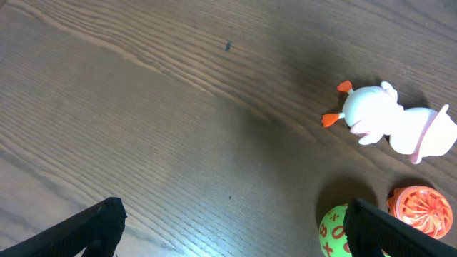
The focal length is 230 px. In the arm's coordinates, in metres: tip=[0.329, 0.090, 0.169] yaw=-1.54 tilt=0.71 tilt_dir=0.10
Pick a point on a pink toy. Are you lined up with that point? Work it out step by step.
Pink toy: at (421, 128)
Where the gripper would land, going straight down: (237, 196)
Gap right in the picture ≈ 0.183 m
Gap up in the picture ≈ 0.066 m
Picture right, in the arm's axes = (cos(yaw), sin(yaw)) = (cos(-1.54), sin(-1.54)) = (0.031, -1.000)
Picture up, in the arm's axes = (-sin(yaw), cos(yaw)) = (1.000, 0.031)
Move = gap right × picture right + gap up × picture up = 0.183 × (0.031, -1.000) + 0.066 × (1.000, 0.031) = (0.072, -0.181) m
Target = tip + move = (0.329, 0.090) + (0.072, -0.181) = (0.401, -0.091) m
Length of the move = √(0.072² + (-0.181)²) = 0.195 m
Lined up (within 0.02 m)? 0.195 ≥ 0.02, so no
